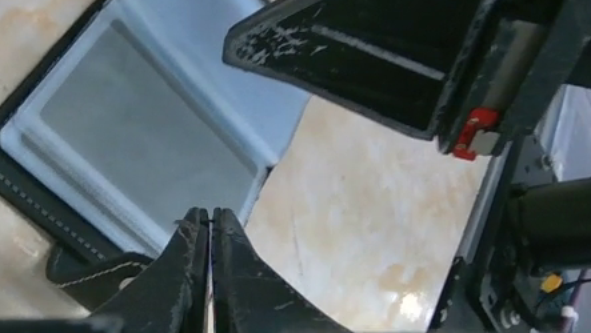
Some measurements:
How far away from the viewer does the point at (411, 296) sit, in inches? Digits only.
13
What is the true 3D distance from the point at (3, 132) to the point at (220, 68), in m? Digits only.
0.10
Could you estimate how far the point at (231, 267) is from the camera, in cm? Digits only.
10
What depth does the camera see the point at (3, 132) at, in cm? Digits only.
16
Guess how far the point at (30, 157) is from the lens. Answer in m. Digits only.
0.17
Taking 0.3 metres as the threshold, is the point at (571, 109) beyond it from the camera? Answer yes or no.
Yes.
